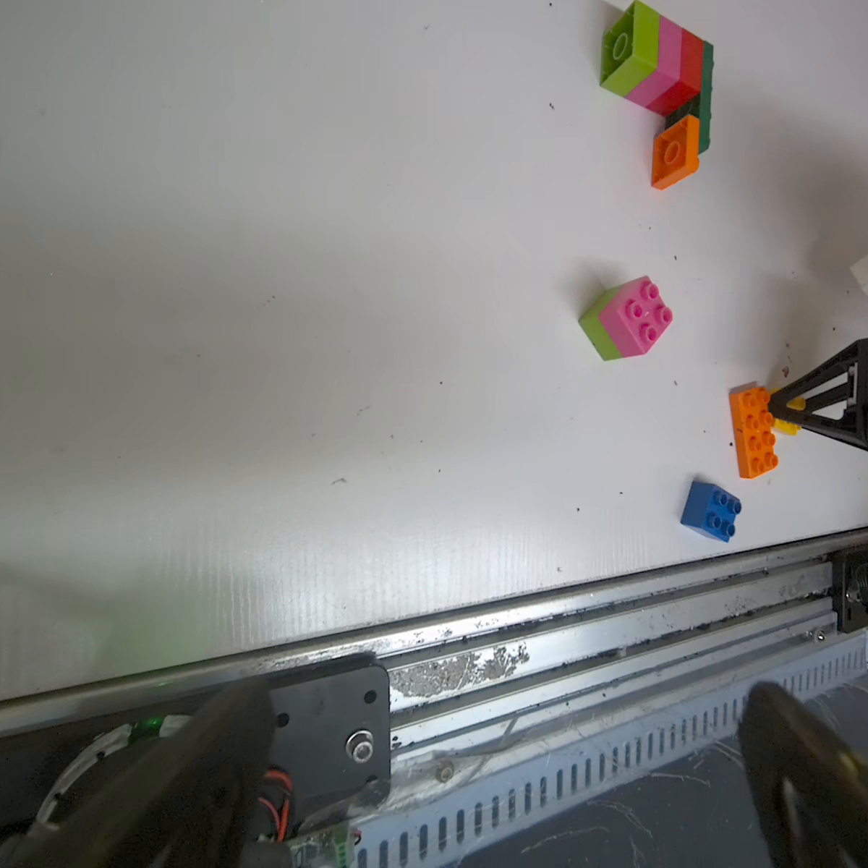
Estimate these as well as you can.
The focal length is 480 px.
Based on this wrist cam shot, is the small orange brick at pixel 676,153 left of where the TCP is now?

No

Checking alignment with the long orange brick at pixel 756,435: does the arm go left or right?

Right

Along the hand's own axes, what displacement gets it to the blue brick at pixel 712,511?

5.8 in to the right, 4.4 in down and 8.6 in forward

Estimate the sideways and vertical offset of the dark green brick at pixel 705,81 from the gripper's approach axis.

5.1 in to the right and 5.4 in up

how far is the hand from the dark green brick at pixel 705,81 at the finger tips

14.3 in

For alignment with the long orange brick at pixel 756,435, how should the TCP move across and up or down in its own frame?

7.8 in to the right and 3.3 in down

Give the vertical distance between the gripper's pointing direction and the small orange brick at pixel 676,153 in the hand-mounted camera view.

3.9 in up

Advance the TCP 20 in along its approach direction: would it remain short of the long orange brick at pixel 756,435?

No

